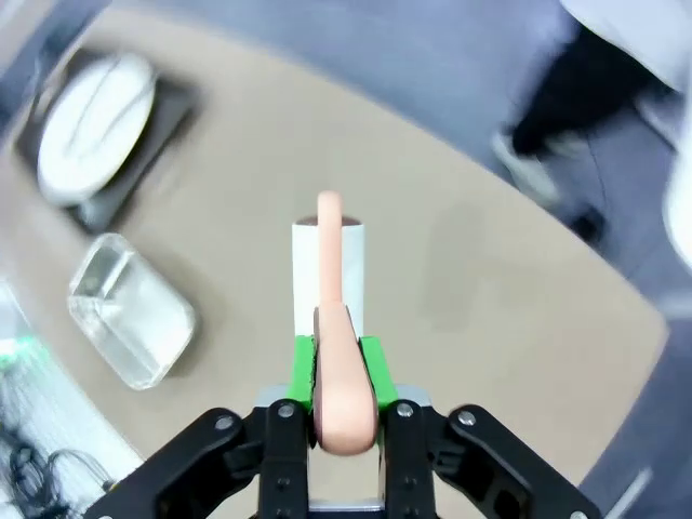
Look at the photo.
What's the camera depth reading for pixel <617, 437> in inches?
43.6 inches or so.

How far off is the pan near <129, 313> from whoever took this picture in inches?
I'd estimate 19.0 inches.

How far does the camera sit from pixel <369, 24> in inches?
Close to 58.4 inches.

